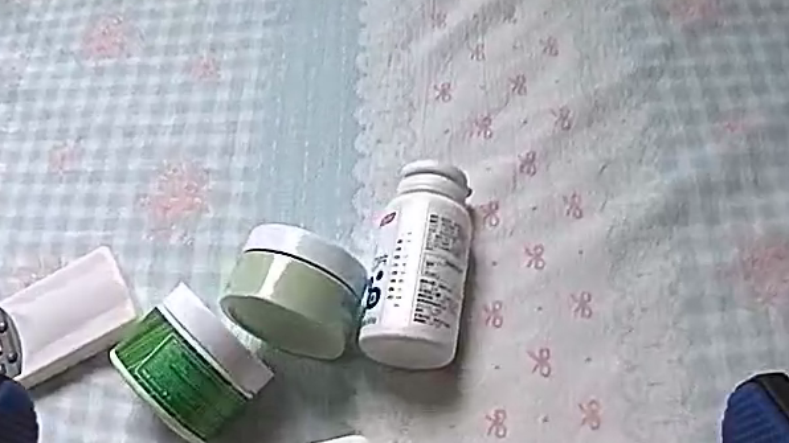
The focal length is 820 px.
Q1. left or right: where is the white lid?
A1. left

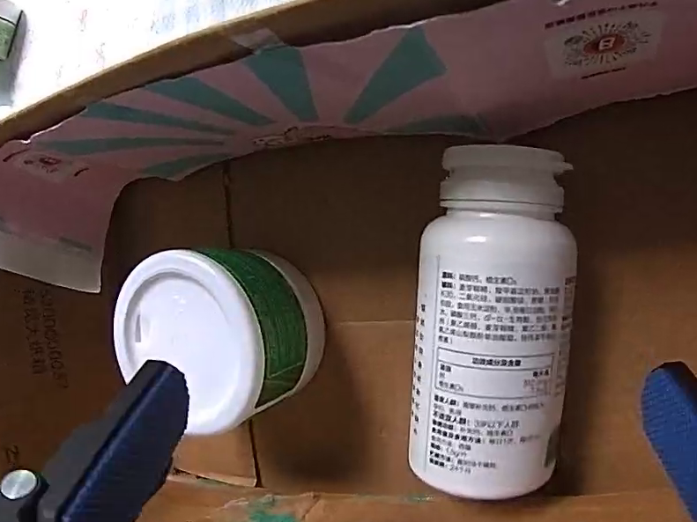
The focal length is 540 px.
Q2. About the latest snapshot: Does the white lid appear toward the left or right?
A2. left

